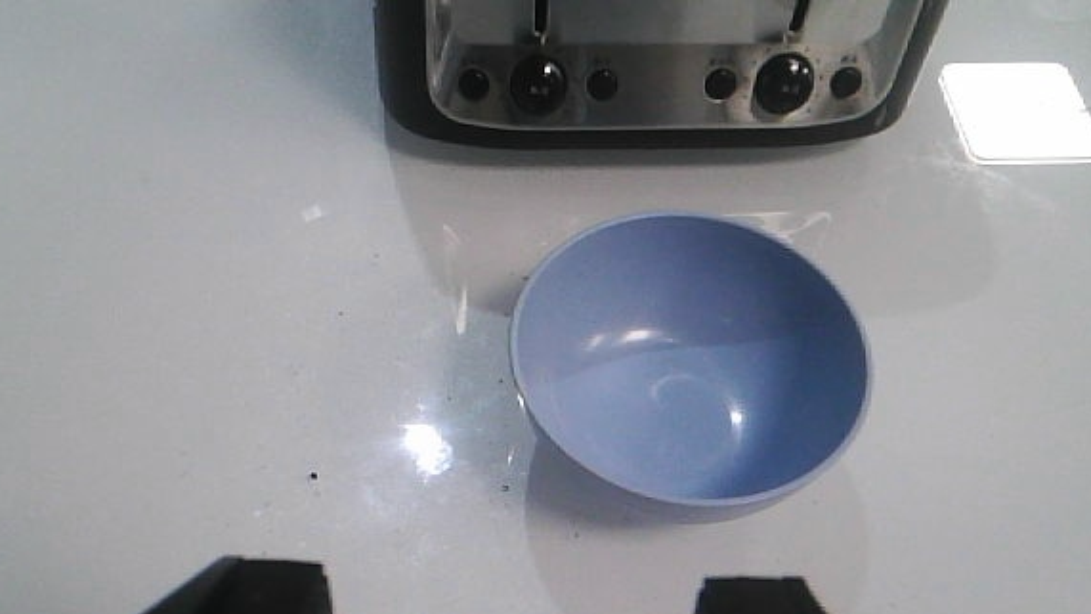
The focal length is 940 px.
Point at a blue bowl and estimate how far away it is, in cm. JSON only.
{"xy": [692, 362], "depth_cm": 40.4}
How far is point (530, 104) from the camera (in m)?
0.438
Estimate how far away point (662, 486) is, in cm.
37.6
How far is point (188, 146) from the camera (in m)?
0.477
